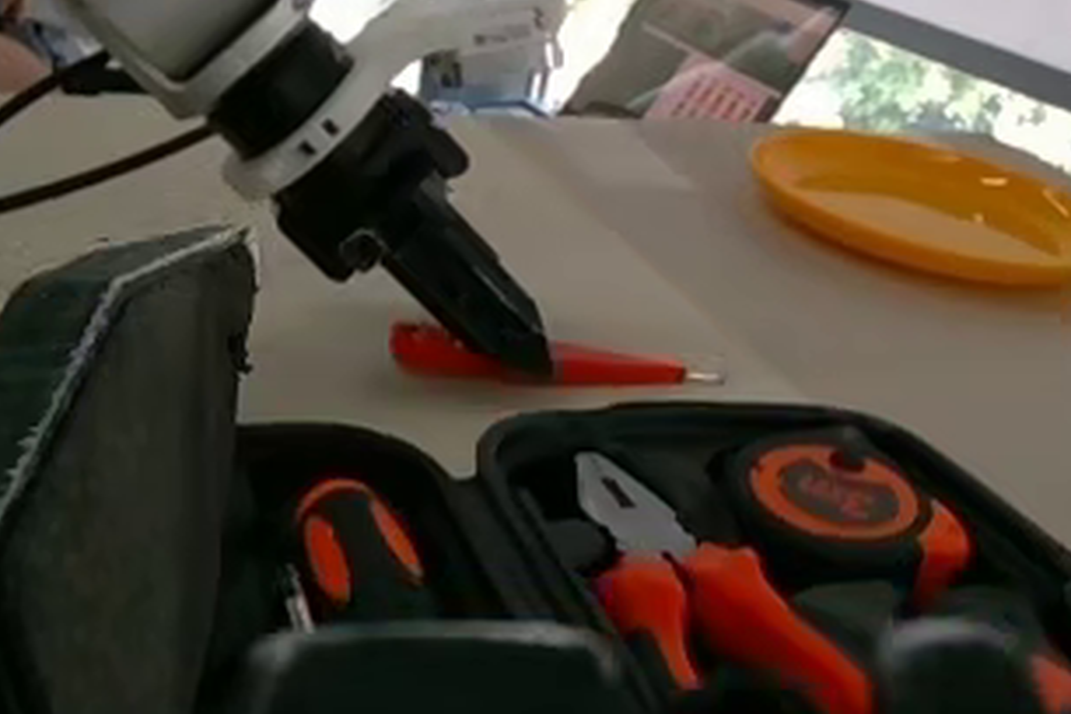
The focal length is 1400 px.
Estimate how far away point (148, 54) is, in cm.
39.1
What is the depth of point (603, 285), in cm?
57.5
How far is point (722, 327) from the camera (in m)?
0.56
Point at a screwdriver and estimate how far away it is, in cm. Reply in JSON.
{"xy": [358, 554], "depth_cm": 31.1}
